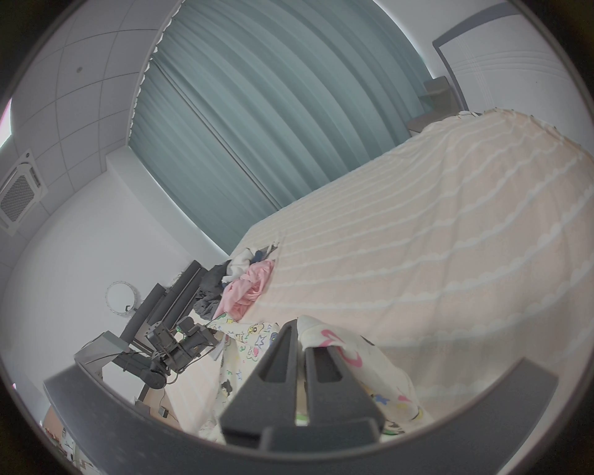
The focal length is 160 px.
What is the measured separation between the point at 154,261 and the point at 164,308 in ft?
2.618

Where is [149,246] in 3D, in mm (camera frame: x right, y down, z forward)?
(-2377, 140, 2022)

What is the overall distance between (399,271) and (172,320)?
8.822ft

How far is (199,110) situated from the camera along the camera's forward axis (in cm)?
116.9

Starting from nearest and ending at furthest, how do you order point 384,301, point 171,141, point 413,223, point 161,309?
1. point 384,301
2. point 413,223
3. point 171,141
4. point 161,309

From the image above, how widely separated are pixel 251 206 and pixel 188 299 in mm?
1721

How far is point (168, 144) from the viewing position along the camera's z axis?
5.004ft

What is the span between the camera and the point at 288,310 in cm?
42.4

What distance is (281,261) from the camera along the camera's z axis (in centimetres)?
67.4

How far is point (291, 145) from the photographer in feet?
4.032

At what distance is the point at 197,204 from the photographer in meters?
2.119

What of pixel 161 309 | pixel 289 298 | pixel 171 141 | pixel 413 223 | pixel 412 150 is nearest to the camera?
pixel 413 223

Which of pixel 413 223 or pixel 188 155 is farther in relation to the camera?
pixel 188 155

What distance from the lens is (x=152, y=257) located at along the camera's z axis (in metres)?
2.017

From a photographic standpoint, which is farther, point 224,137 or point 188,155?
point 188,155

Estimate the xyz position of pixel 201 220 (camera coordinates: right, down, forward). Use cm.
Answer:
(-154.6, -27.5, 235.5)

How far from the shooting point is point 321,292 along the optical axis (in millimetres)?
399

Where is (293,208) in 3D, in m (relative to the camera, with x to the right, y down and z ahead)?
(-0.026, -0.211, 1.157)

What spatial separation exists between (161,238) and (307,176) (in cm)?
255.8

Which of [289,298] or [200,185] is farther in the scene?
[200,185]

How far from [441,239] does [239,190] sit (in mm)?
1808

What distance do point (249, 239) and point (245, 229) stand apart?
2.898ft

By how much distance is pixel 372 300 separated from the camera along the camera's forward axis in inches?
11.40
